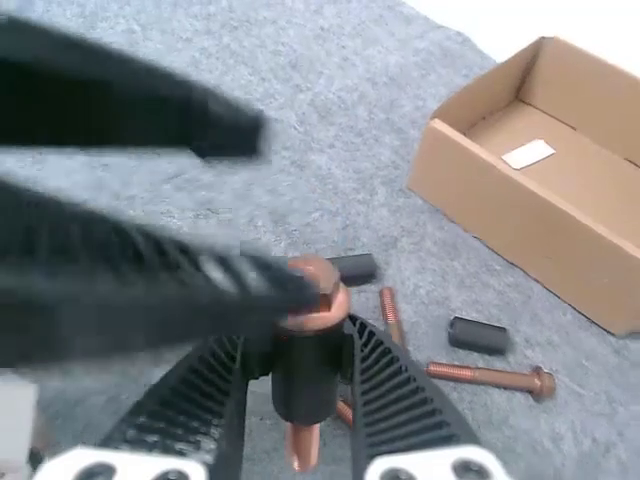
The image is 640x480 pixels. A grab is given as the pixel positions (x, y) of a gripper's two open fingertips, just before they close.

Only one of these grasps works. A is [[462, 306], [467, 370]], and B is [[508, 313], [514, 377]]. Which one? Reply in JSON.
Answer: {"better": "A", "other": "slips"}

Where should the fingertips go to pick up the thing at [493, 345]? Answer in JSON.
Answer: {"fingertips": [[472, 369], [475, 313]]}

